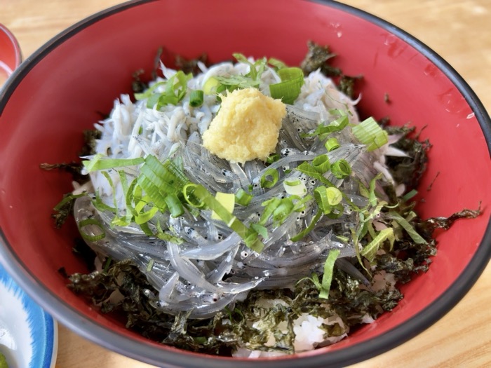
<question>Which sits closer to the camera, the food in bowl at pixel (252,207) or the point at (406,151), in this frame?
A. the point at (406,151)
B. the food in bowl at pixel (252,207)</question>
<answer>B</answer>
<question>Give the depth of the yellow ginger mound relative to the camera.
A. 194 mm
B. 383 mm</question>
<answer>A</answer>
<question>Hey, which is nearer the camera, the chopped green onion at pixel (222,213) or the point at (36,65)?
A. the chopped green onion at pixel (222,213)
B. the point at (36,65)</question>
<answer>A</answer>
